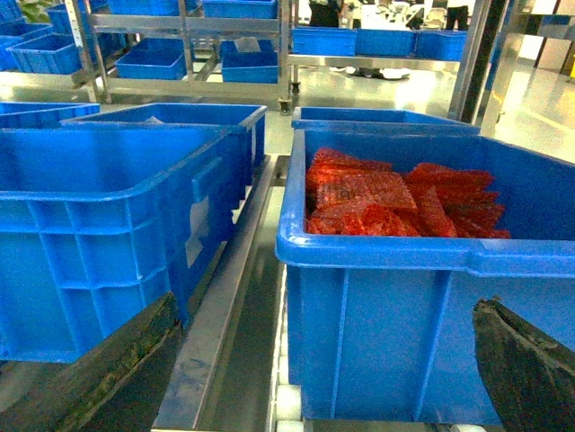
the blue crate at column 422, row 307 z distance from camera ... 0.237 m.
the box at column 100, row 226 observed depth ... 0.269 m.
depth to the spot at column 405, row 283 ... 0.230 m.
